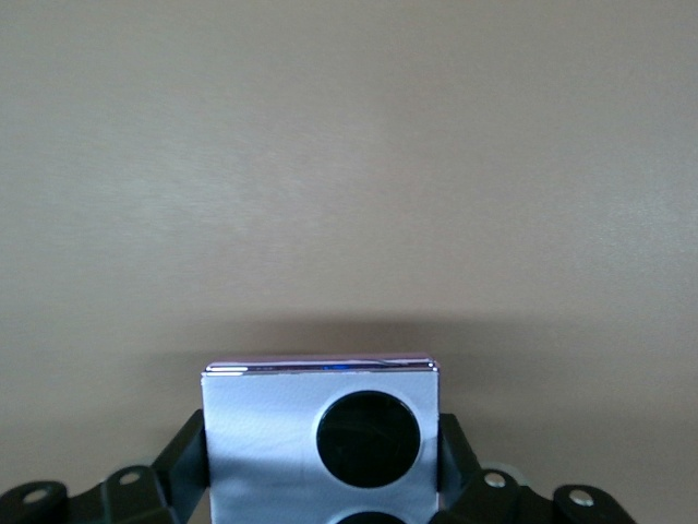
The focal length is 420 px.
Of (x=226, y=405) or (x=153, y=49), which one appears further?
(x=153, y=49)

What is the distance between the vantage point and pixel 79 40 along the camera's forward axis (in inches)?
6.69

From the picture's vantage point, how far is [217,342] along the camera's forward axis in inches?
6.88

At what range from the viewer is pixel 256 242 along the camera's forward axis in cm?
17.6

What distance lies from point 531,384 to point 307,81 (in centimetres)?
16.3

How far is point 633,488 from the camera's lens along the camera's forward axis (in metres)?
0.190

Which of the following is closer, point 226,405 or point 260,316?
point 226,405

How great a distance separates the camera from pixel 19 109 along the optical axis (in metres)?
0.169

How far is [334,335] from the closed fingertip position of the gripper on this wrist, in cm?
3.6

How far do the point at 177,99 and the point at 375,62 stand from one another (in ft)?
0.276

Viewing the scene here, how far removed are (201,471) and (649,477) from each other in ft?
0.637

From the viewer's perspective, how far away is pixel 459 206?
0.599ft

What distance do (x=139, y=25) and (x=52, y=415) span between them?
0.535 feet

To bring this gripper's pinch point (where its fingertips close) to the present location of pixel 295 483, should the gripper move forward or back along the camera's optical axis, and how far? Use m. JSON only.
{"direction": "back", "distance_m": 0.028}

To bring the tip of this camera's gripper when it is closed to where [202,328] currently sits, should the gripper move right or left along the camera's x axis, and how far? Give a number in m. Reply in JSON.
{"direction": "left", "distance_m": 0.052}

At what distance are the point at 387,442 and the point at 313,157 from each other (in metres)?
0.114

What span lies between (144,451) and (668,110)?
0.272m

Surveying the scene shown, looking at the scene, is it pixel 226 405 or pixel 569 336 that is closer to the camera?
pixel 226 405

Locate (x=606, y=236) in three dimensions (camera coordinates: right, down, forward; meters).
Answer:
(0.114, -0.014, 0.188)

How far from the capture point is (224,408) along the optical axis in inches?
5.29

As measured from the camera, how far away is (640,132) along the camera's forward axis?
18.9 cm

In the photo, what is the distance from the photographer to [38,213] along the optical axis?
170 millimetres

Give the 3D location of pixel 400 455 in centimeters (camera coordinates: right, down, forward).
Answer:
(1.5, 6.0, 13.4)

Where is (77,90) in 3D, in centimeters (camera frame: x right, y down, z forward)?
(-11.2, -7.2, 17.0)

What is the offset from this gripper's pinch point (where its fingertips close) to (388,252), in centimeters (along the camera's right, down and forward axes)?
(2.6, -6.8, 1.6)
